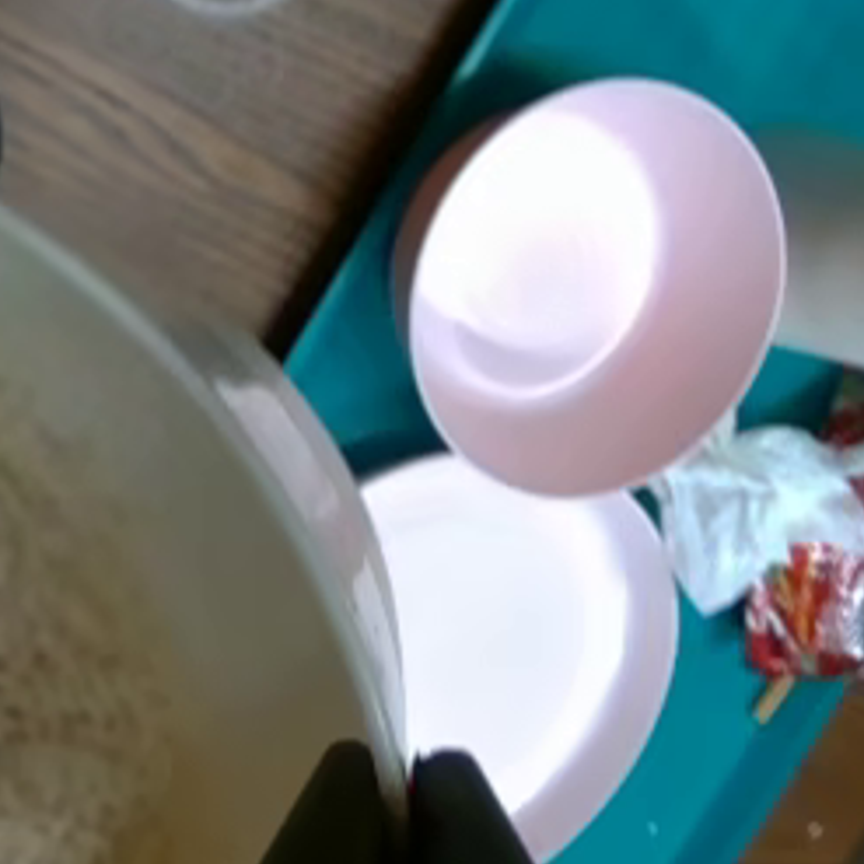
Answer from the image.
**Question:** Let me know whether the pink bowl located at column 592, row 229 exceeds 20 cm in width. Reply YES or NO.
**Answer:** NO

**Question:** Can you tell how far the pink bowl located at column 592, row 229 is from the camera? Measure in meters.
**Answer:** The pink bowl located at column 592, row 229 sits about 0.345 m away.

